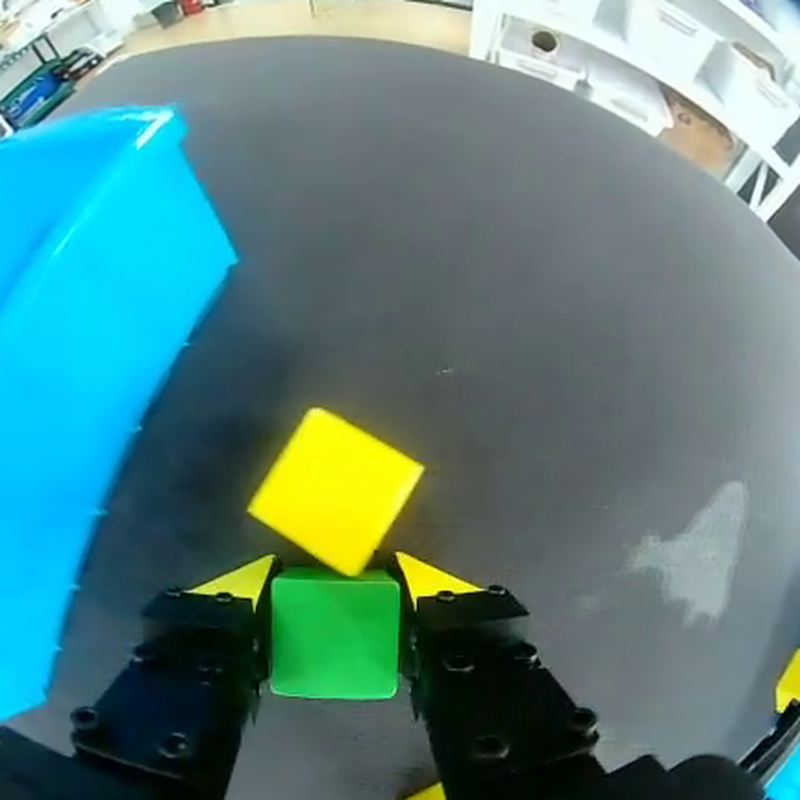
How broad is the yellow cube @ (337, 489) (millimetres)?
29 millimetres wide.
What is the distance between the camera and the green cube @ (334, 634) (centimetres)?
Depth: 8.6 centimetres.
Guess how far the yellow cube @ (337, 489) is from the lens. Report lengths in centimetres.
It's roughly 8.5 centimetres from the lens.
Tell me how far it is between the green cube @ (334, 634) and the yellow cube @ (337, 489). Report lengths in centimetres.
Roughly 3.7 centimetres.
